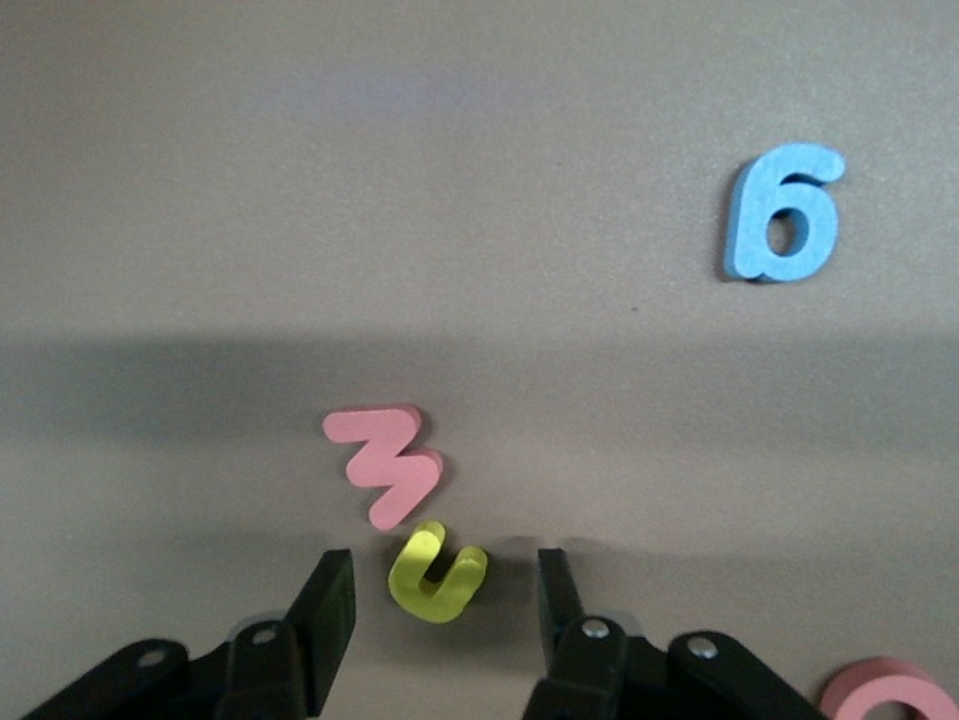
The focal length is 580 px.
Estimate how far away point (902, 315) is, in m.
0.147
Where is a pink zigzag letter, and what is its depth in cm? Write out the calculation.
Pixel: (387, 428)
Edges: (363, 406), (415, 506)
Apparent span = sqrt((415 - 363)^2 + (506 - 406)^2) = 113 px
True span: about 3.1 cm
Distance = focal length * true span / apparent span = 580 * 3.1 / 113 = 15.9 cm
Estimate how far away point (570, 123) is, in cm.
14.9
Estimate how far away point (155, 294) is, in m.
0.168
